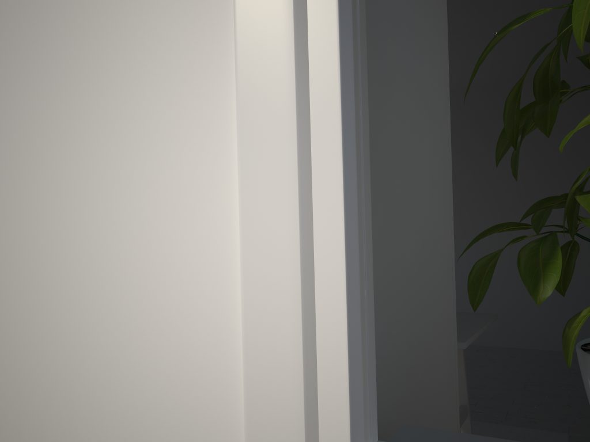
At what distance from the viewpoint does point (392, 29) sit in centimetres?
66

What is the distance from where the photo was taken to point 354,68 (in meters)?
0.27

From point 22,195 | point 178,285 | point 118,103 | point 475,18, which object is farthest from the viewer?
point 475,18

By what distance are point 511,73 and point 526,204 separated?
1.22 m

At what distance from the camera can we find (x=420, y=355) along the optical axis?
731 mm

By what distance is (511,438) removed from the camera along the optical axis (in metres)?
2.63

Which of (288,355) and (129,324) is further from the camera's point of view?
(129,324)

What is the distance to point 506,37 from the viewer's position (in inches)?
153

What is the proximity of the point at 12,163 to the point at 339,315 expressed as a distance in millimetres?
315

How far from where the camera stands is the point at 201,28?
0.32 metres

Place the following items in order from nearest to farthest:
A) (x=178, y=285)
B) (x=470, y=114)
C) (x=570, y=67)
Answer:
(x=178, y=285), (x=570, y=67), (x=470, y=114)

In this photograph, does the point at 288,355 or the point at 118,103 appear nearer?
the point at 288,355

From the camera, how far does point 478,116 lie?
5.04 meters

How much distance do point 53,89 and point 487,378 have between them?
395 centimetres

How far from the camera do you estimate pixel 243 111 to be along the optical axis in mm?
300

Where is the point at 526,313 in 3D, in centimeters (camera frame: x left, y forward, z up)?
(-219, 483, -69)

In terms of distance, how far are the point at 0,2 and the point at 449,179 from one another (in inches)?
28.7

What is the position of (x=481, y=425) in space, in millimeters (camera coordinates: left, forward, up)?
(-1033, 2822, -1022)

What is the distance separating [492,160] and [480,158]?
0.11m

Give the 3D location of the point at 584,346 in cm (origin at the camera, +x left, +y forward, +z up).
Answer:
(-22, 39, -8)

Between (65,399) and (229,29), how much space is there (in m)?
0.29

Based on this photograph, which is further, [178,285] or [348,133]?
[178,285]

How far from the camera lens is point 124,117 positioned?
0.36 metres
